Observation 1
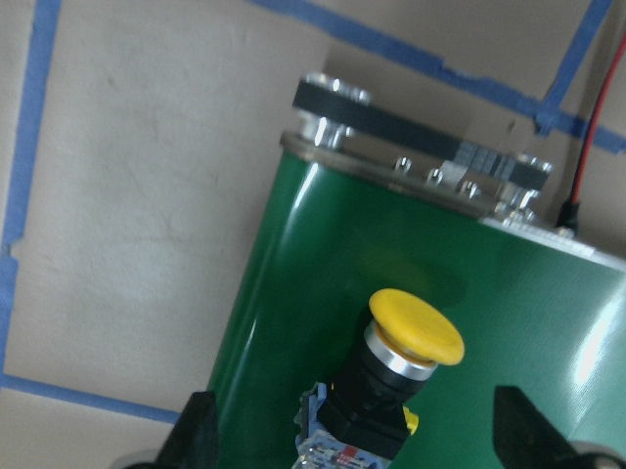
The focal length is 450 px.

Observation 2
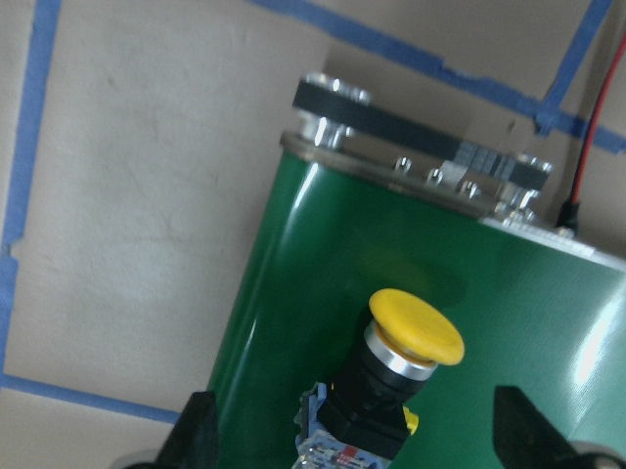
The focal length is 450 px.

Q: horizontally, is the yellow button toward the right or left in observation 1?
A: Right
